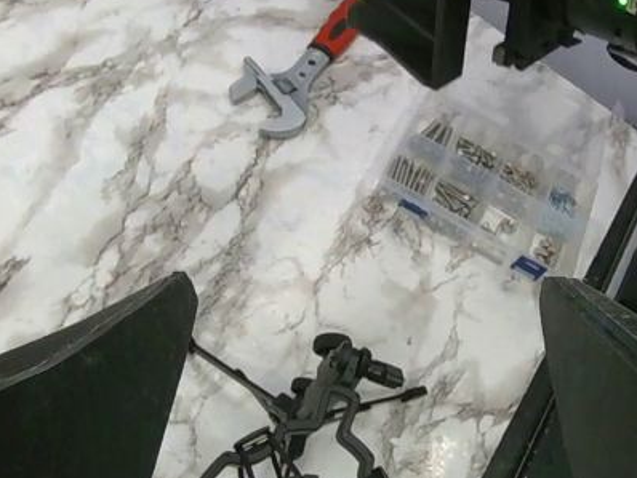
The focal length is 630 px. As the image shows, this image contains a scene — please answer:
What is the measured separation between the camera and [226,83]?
2.020 feet

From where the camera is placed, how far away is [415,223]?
1.921 ft

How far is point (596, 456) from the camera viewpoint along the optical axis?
10.7cm

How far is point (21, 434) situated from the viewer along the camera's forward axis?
8.5 cm

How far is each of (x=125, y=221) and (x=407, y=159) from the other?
265mm

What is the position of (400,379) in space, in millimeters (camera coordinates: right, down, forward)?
(41, 68, 306)

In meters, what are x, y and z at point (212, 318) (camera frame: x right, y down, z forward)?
(-0.081, 0.062, 0.505)

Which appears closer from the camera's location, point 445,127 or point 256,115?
point 256,115

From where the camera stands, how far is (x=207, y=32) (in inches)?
25.29

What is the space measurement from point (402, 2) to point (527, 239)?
1.199ft

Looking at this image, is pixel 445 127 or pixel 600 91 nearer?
pixel 445 127

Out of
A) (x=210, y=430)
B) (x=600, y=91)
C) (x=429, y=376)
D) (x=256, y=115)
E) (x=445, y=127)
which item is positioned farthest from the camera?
(x=600, y=91)

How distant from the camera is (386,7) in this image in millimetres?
300

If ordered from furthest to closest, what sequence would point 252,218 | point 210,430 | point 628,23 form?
point 252,218, point 210,430, point 628,23

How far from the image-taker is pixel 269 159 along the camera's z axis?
586mm

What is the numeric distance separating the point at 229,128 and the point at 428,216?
0.666 feet

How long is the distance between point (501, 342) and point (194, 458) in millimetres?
270

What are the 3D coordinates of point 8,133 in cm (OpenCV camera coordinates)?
(-25.3, -8.8, 54.5)

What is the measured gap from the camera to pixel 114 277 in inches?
19.89

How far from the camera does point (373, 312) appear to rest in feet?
1.75

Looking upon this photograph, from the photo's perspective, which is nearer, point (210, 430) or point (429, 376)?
point (210, 430)

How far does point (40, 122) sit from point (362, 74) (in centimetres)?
30.8

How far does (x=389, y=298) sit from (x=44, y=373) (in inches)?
18.18
